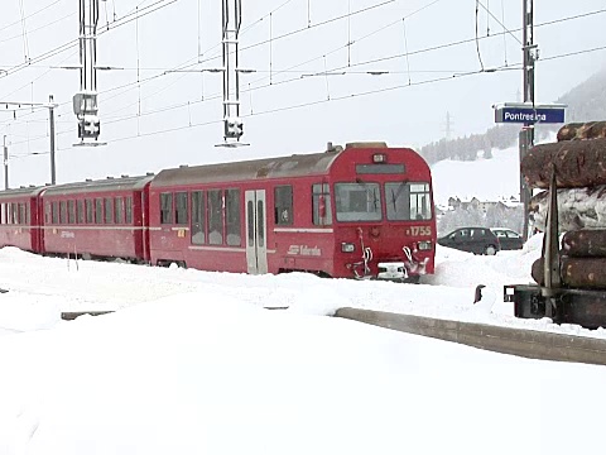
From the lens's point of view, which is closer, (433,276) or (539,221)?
(539,221)

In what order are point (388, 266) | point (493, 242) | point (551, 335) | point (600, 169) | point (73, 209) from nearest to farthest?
point (551, 335)
point (600, 169)
point (388, 266)
point (73, 209)
point (493, 242)

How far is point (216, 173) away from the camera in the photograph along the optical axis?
2517 centimetres

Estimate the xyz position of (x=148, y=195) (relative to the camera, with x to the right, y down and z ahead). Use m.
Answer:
(-4.08, -0.85, 29.51)

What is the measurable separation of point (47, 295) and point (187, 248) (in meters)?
6.06

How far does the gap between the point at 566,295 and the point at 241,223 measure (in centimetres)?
1351

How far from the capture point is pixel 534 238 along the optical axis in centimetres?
2538

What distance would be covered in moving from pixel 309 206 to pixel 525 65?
7377mm

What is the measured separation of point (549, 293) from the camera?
36.2 feet

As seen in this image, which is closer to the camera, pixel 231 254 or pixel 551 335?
pixel 551 335

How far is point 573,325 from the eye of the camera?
35.6 feet

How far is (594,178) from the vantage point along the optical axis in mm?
10573

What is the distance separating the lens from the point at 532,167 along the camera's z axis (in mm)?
11337

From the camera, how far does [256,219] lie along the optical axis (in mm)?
23359

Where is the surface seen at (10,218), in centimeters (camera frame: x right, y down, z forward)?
(-1125, -36, 4309)

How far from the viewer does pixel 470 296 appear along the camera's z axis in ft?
54.3

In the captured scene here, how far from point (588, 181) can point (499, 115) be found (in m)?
14.3

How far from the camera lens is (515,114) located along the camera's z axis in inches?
979

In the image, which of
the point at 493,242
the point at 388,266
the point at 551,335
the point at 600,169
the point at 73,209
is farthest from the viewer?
the point at 493,242

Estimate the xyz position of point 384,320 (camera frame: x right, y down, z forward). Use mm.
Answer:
(637, 726, 8719)

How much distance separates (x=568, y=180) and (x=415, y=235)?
446 inches

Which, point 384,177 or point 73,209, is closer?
point 384,177

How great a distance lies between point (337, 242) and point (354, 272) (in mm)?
663
